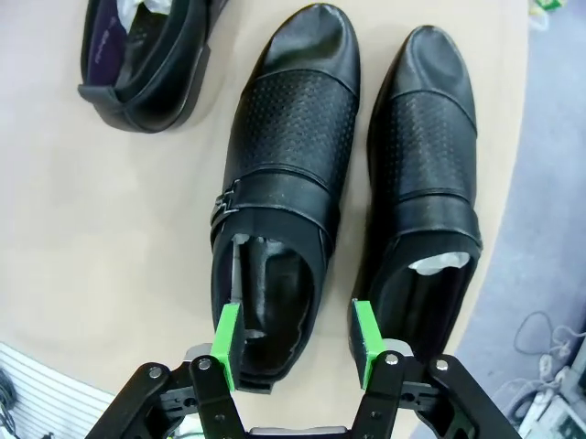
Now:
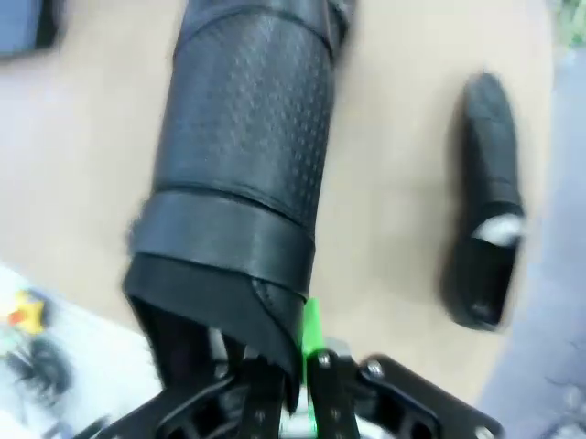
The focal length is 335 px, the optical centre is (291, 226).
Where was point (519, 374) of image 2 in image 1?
[487, 349]
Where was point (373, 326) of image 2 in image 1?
hidden
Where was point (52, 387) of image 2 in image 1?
[0, 403]
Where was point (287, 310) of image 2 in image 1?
on the gripper
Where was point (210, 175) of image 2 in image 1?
moved
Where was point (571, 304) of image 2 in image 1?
[541, 275]
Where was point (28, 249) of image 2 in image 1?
out of view
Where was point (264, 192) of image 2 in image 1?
moved
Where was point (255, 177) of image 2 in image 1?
moved
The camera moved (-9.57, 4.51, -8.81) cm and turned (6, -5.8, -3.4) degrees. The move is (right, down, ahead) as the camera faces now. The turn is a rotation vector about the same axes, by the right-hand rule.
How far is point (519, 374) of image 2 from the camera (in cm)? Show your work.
In image 1: (487, 349)
Lens distortion: too large to triangulate
Depth ≈ 120.9 cm
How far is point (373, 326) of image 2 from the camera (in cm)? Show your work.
In image 1: hidden, so can't triangulate
Depth ≈ 37.6 cm
